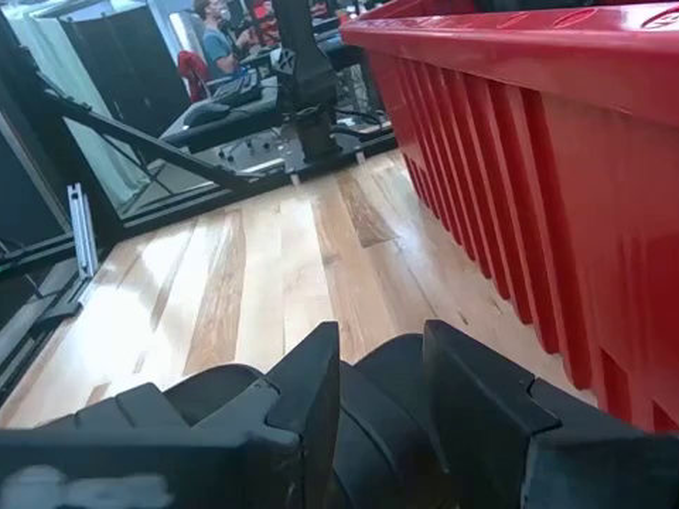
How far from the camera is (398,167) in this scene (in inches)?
26.12

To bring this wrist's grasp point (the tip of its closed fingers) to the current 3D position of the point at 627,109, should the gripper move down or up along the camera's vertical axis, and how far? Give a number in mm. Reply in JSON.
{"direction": "up", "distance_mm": 52}

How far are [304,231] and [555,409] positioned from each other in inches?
20.01

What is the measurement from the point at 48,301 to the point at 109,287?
0.290 feet

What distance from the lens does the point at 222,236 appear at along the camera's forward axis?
0.633 meters

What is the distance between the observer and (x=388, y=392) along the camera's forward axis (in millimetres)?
249

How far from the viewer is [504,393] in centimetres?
6.9

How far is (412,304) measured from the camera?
37.4cm

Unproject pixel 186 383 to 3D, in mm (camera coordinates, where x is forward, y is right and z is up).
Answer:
(323, -108, -91)

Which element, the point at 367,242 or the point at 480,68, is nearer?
the point at 480,68

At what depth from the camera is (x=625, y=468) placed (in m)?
0.042

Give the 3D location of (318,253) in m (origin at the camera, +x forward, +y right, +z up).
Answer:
(0.501, -0.022, 0.001)

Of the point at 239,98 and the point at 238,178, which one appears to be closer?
the point at 238,178

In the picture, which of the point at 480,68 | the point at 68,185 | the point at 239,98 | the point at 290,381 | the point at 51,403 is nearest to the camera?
the point at 290,381

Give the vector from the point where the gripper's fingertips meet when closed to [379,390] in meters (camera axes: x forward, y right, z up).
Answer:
(0.138, 0.011, -0.055)

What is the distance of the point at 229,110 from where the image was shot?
1.171 m

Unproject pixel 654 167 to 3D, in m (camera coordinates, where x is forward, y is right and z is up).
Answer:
(0.121, 0.084, 0.023)

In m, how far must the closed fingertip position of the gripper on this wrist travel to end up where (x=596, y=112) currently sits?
0.093

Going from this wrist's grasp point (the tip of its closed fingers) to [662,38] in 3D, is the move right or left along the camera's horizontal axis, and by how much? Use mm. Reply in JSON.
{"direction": "right", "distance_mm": 51}

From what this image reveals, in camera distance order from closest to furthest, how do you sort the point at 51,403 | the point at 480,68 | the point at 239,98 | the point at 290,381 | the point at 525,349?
the point at 290,381, the point at 480,68, the point at 525,349, the point at 51,403, the point at 239,98

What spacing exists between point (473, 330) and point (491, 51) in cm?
21.2

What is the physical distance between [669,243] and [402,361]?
0.171 metres

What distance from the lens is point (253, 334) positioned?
0.404 m

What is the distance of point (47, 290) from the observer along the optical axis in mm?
648

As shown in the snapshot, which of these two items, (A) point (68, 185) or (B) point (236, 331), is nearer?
(B) point (236, 331)

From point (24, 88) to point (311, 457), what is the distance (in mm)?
743

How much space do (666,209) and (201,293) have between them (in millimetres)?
451
